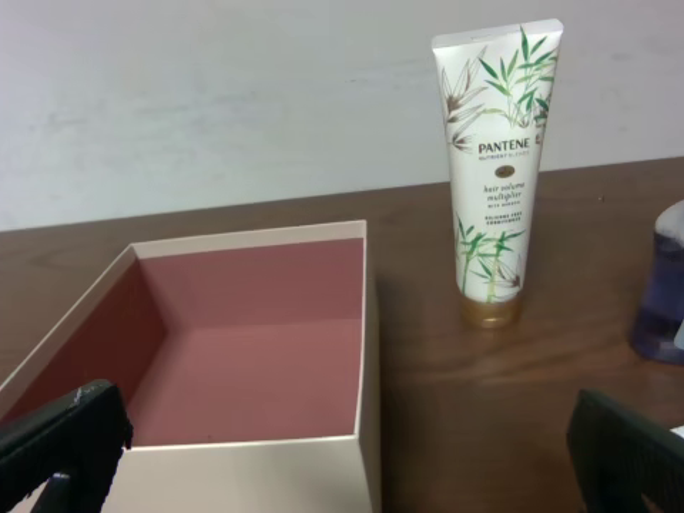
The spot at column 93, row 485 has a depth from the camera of 8.7 centimetres.
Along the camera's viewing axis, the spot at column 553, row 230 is 46.2 centimetres out.
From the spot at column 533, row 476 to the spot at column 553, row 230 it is 27.9 centimetres.
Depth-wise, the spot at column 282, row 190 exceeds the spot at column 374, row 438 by 38.6 centimetres.
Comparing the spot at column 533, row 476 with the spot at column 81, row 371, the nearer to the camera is the spot at column 533, row 476.
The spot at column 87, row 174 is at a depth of 62.7 centimetres.
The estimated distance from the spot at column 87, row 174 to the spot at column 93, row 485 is 63.7 centimetres.
